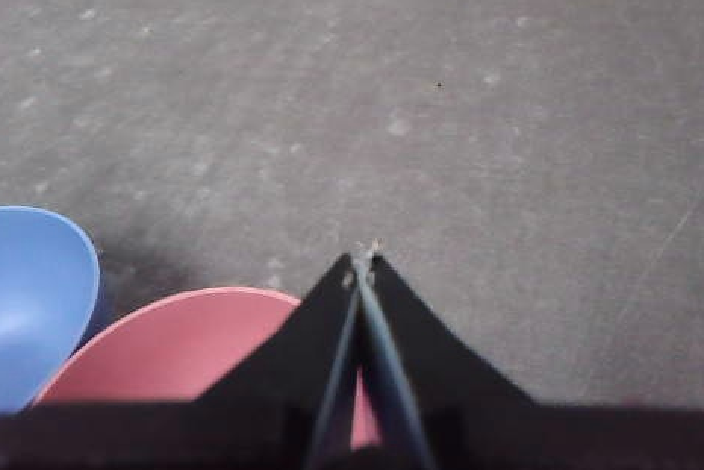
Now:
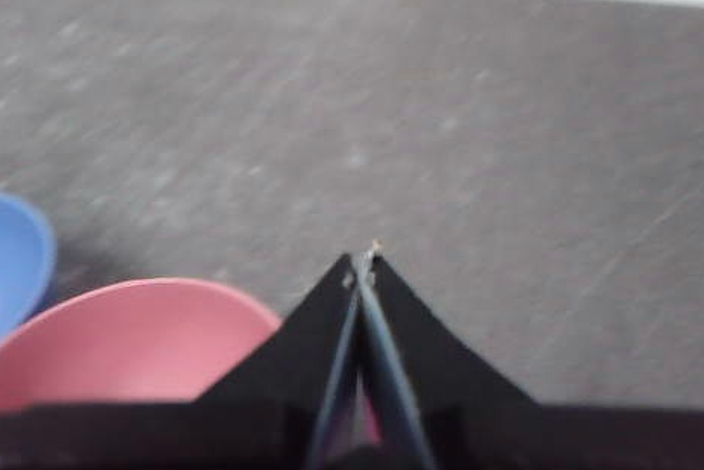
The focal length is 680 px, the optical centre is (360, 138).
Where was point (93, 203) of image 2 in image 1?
[134, 199]
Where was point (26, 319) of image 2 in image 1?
[83, 341]
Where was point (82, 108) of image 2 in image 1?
[112, 97]
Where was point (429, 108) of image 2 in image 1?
[470, 63]
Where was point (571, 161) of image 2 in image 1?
[629, 107]
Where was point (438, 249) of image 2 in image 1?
[495, 218]
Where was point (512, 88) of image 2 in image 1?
[557, 32]
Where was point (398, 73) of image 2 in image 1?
[433, 27]
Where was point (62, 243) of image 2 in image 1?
[108, 246]
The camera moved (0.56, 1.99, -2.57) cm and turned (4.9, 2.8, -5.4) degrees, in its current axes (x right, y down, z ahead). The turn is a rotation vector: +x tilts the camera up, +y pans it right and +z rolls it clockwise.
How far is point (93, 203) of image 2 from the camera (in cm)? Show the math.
Same point in image 1: (134, 199)
Lens distortion: small
Without the rotation = (134, 199) rotated by (-4.9, -2.8, 5.4) degrees = (86, 236)
Shift in y = 236 - 203 = 33 px
Pixels from centre = 236 - 138 = 98 px
Depth = (focal length * move down - pixels from centre * move ahead) / shift = (680 * 1.99 - 98 * (-2.57)) / 33 = (1353.2 - (-251.86)) / 33 = 1605.06 / 33 = 48.6 cm
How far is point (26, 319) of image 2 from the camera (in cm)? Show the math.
Same point in image 1: (83, 341)
Lens distortion: small
Without the rotation = (83, 341) rotated by (-4.9, -2.8, 5.4) degrees = (13, 381)
Shift in y = 381 - 319 = 62 px
Pixels from centre = 381 - 138 = 243 px
Depth = (focal length * move down - pixels from centre * move ahead) / shift = (680 * 1.99 - 243 * (-2.57)) / 62 = (1353.2 - (-624.51)) / 62 = 1977.71 / 62 = 31.9 cm
